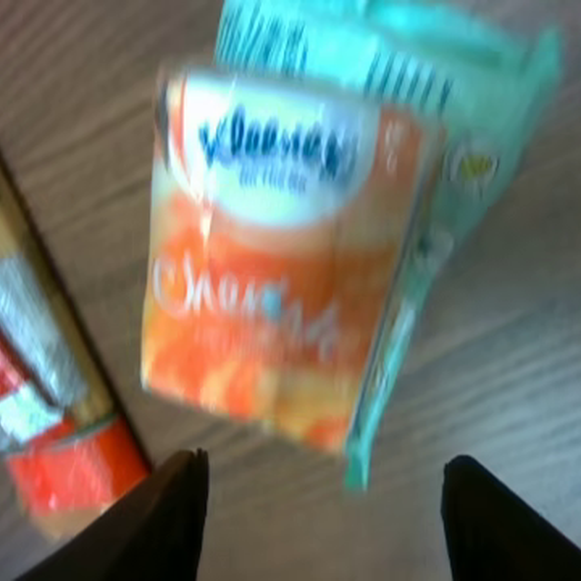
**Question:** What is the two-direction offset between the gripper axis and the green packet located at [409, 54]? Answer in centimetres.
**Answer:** 1.7 to the right; 7.0 up

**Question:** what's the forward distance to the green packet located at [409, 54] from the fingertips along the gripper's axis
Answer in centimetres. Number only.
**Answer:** 4.6

